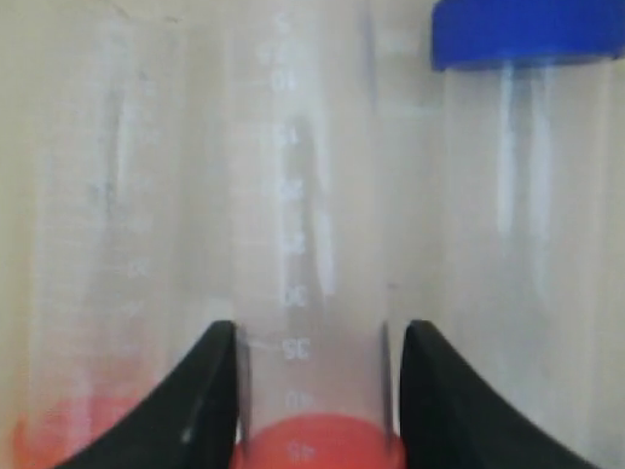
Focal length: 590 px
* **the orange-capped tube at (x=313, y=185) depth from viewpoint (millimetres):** 129
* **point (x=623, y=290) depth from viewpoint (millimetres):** 139
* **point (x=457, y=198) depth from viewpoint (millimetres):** 135
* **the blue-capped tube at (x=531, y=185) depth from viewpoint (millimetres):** 129
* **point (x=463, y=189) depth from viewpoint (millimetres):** 134
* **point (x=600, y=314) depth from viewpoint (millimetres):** 139
